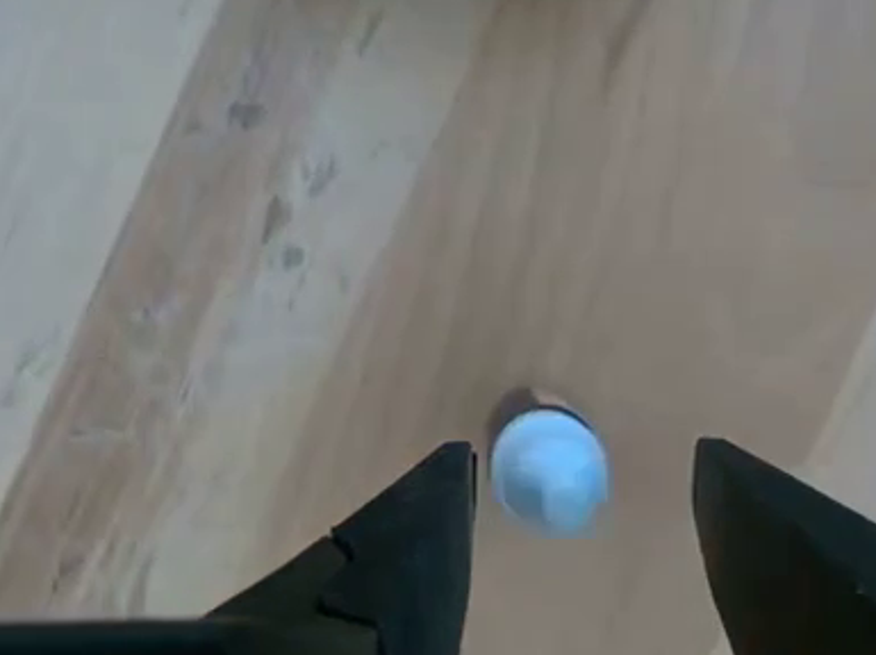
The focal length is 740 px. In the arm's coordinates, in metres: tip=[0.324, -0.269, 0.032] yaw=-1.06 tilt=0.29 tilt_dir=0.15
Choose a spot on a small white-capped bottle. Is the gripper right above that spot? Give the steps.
Small white-capped bottle: at (551, 469)
Spot straight below the gripper: (573, 456)
Gap right in the picture ≈ -0.004 m
Gap up in the picture ≈ -0.003 m
Picture right, in the arm's axes = (cos(yaw), sin(yaw)) = (cos(-1.06), sin(-1.06)) = (0.489, -0.872)
Picture up, in the arm's axes = (-sin(yaw), cos(yaw)) = (0.872, 0.489)
Move = gap right * picture right + gap up * picture up = -0.004 * (0.489, -0.872) + (-0.003) * (0.872, 0.489) = (-0.005, 0.002) m
Target = tip + move = (0.324, -0.269) + (-0.005, 0.002) = (0.319, -0.267) m
Length of the move = sqrt((-0.005)^2 + 0.002^2) = 0.005 m
Lined up (within 0.02 m)? 0.005 < 0.02, so yes
